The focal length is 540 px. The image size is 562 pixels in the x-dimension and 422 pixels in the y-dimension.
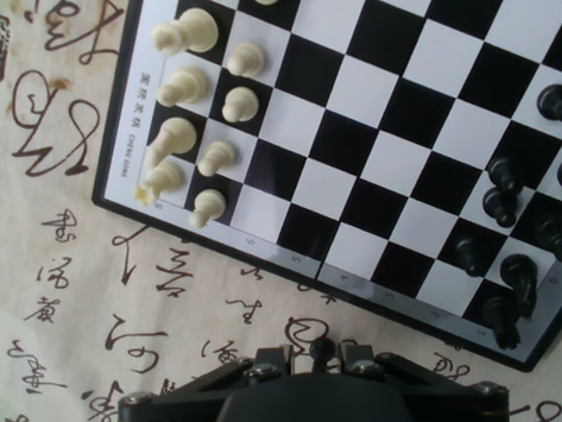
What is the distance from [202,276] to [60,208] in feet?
0.255

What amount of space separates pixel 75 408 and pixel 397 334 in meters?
0.200

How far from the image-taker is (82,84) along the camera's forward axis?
249mm

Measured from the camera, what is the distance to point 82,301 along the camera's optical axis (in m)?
0.299

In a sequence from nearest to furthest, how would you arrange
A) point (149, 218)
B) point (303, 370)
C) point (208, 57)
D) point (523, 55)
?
point (523, 55)
point (208, 57)
point (149, 218)
point (303, 370)

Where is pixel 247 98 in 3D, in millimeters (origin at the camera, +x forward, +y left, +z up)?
(214, 13, 45)

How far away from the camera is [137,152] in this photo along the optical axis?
0.241m

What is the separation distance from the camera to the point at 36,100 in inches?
10.13

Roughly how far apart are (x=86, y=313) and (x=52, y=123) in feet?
0.344

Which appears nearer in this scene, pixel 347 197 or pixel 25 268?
pixel 347 197

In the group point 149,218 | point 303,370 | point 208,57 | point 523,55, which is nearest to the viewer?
point 523,55

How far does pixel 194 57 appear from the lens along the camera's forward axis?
0.218 metres

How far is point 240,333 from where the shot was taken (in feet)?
0.945

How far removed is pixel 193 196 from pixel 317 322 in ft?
0.301

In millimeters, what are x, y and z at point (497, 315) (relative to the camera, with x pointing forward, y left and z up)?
(223, -92, -44)

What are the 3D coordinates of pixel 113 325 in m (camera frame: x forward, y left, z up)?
(0.303, 0.091, -0.062)

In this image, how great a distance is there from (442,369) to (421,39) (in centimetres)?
16.4

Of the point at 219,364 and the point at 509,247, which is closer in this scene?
the point at 509,247

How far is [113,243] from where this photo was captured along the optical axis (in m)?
0.279

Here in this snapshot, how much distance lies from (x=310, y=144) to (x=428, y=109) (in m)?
0.050

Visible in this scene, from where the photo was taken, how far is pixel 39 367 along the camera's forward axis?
1.067 ft

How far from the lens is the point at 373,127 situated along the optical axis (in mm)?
214

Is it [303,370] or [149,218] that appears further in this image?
[303,370]
